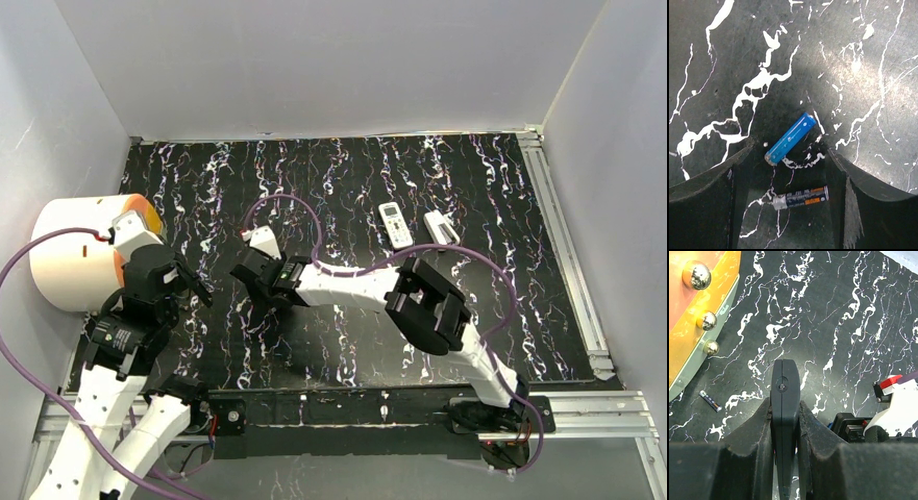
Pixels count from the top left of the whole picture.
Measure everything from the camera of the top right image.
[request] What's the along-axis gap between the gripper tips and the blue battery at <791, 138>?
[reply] 0.007 meters forward.
